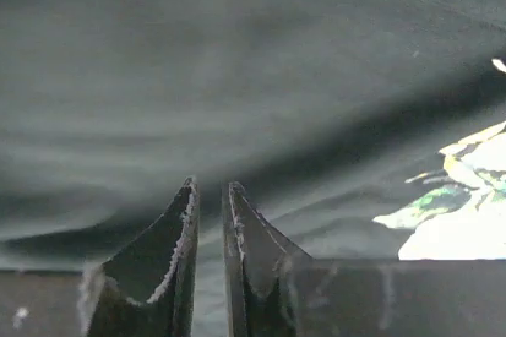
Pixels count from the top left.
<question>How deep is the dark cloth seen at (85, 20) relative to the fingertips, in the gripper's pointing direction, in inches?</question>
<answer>1.7</answer>
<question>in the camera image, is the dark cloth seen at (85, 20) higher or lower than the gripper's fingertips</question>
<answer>higher</answer>
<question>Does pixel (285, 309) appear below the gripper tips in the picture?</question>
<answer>yes</answer>
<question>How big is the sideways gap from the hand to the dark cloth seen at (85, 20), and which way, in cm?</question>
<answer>left by 4.1</answer>
